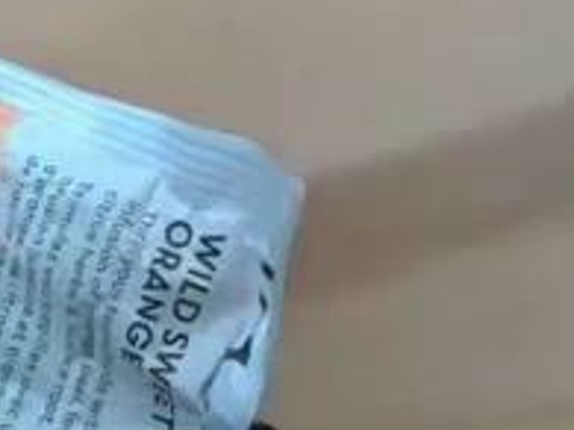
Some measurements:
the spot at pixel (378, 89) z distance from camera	16.4 cm
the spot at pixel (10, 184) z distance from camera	11.6 cm
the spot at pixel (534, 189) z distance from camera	16.5 cm
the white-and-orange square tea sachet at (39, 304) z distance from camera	11.3 cm
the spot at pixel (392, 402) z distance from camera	16.3 cm
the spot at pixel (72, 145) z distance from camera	11.4 cm
